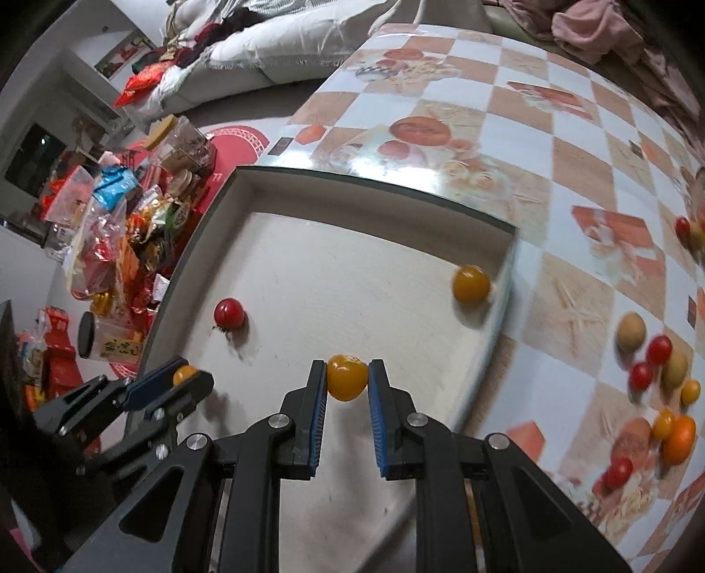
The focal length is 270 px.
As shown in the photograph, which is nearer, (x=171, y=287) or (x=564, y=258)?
(x=564, y=258)

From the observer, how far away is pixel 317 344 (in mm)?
164

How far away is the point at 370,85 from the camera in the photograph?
0.738 feet

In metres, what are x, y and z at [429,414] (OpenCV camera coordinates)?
(0.046, 0.062, 0.135)

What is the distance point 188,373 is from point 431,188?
208 millimetres

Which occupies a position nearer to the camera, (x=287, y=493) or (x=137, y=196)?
(x=287, y=493)

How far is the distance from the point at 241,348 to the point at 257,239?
8.5 centimetres

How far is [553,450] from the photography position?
0.11m

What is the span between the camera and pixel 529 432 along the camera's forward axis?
0.12 m

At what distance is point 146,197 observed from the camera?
0.52 meters

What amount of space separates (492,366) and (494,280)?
0.05 meters

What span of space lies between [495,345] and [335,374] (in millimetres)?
93

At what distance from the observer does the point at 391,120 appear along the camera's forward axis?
0.20 meters

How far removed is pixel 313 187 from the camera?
17.6cm

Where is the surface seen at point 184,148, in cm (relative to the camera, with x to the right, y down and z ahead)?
(-38.9, -36.6, 49.2)

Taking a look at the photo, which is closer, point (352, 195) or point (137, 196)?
point (352, 195)

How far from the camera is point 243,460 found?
0.186ft
